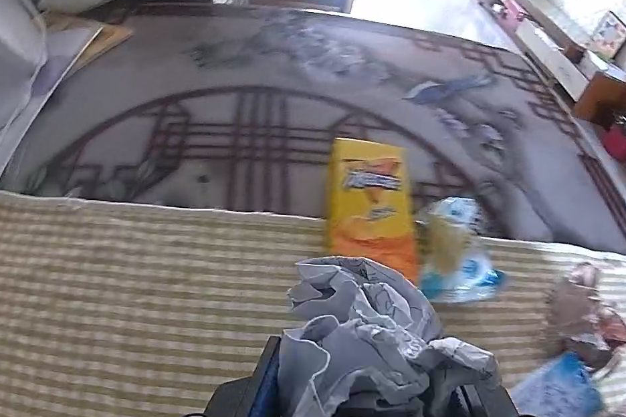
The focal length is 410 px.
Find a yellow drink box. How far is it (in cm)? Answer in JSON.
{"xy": [368, 206], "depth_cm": 28.2}
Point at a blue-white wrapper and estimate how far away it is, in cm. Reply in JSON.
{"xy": [455, 258], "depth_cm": 27.9}
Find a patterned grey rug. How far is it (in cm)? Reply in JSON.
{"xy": [295, 112], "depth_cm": 38.8}
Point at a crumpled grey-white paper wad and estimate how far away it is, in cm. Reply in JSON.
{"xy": [368, 400], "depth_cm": 9.8}
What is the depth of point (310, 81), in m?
0.43
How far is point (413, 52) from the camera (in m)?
0.54
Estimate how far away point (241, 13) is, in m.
0.51
